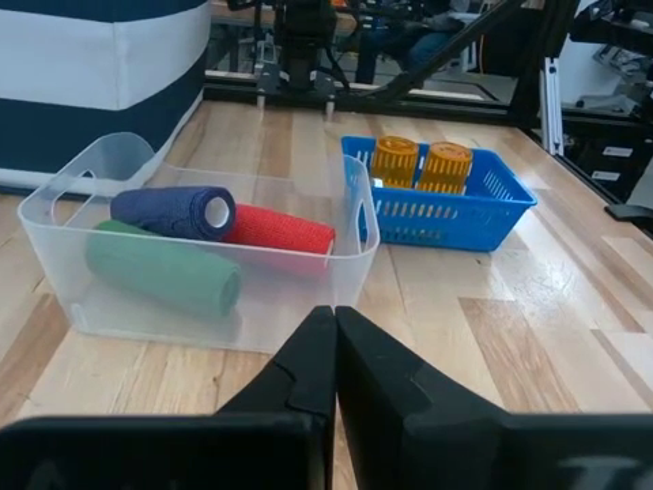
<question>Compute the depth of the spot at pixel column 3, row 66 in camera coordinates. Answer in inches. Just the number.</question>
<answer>12.5</answer>
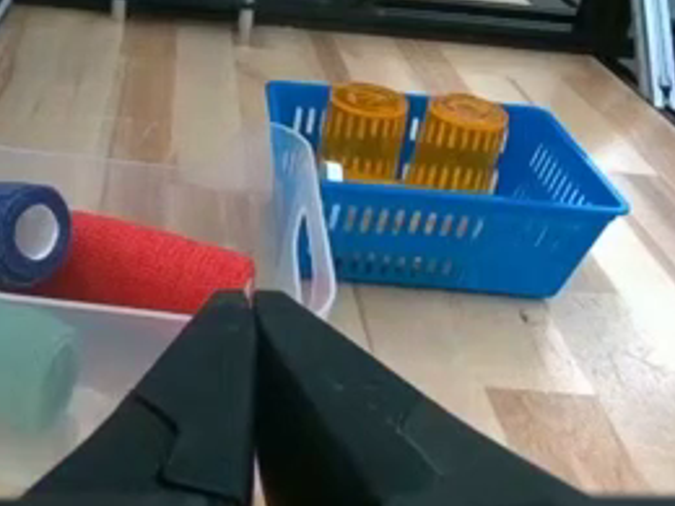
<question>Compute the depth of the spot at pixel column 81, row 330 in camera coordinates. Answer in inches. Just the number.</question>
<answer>8.8</answer>
